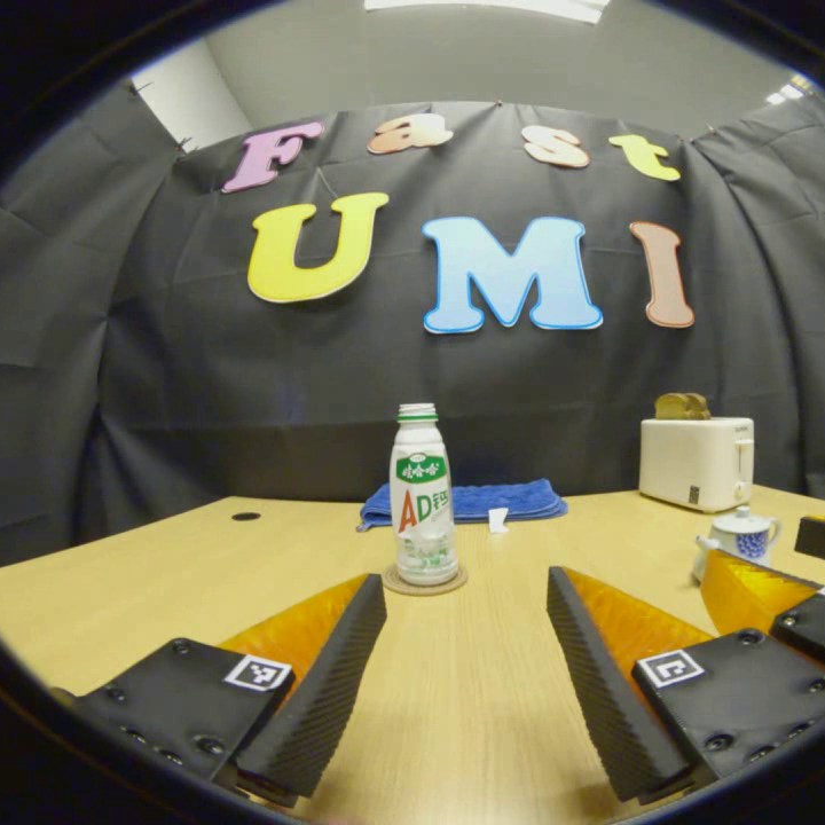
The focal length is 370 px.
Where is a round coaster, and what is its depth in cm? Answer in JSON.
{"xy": [393, 580], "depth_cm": 38.3}
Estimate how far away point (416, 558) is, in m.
0.363
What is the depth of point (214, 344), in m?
0.716
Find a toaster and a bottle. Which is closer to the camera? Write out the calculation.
Toaster: at (693, 450), depth ≈ 50.5 cm
Bottle: at (418, 454), depth ≈ 35.8 cm
Depths: 35.8 < 50.5
Closer to the camera: bottle
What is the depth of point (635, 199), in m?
0.718
